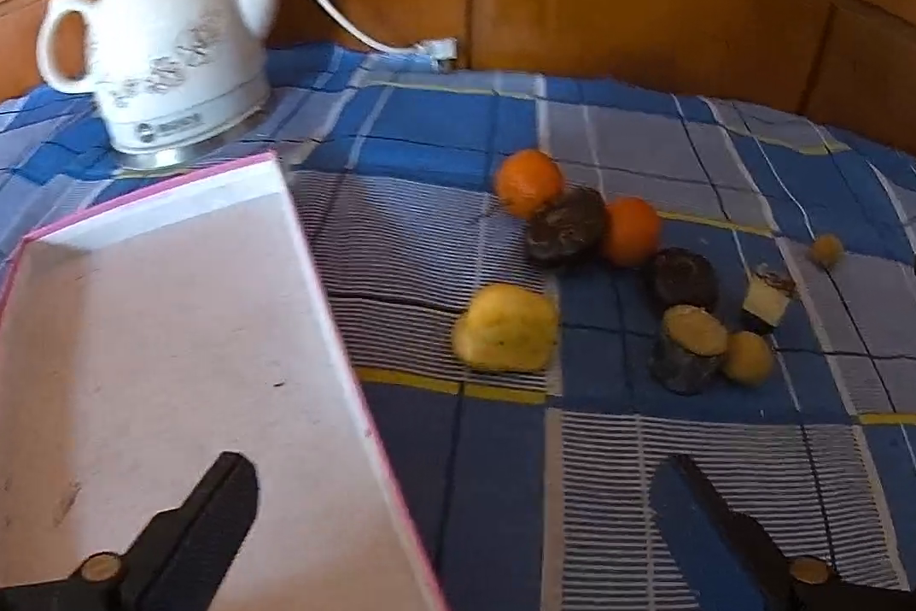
the yellow fruit chunk at [507, 331] aperture needed (centimetres): 4.6
farthest of the white ceramic kettle at [175, 26] and the shallow pink-rimmed tray at [166, 331]: white ceramic kettle
